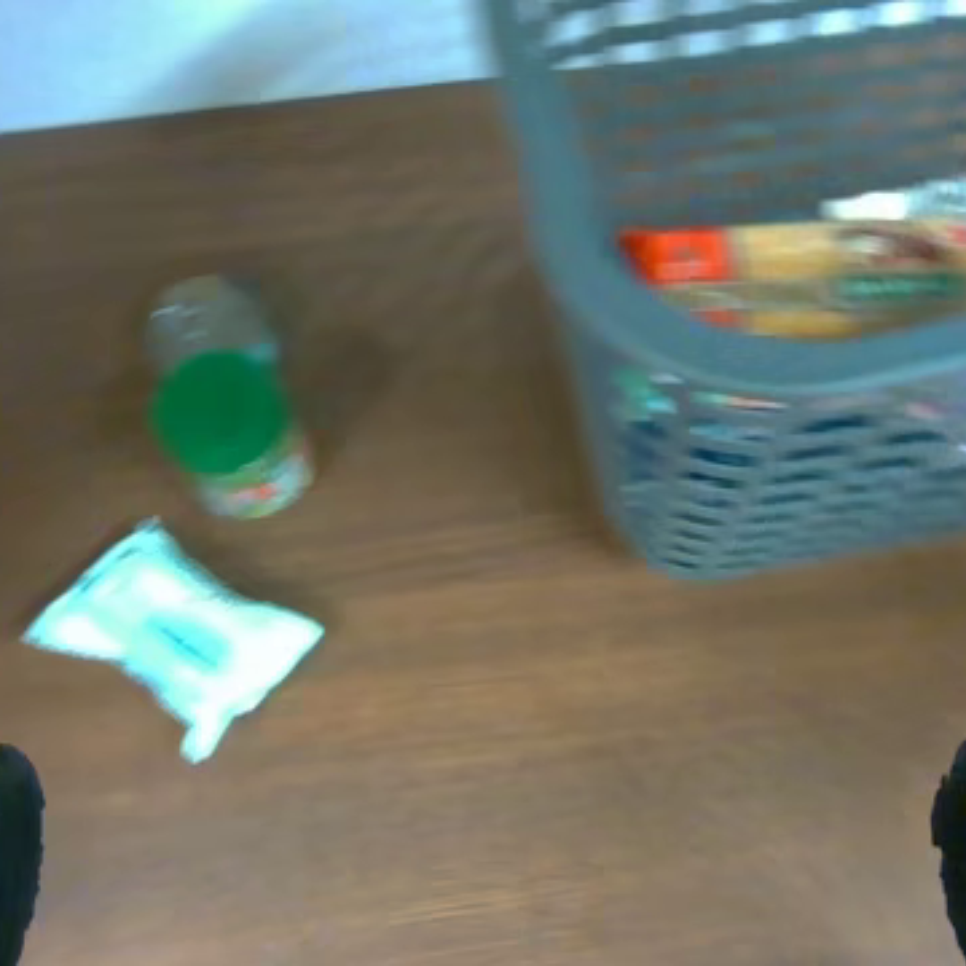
**Question:** How far off is the green lid from the hand's fingertips? (in mm)
**Answer:** 398 mm

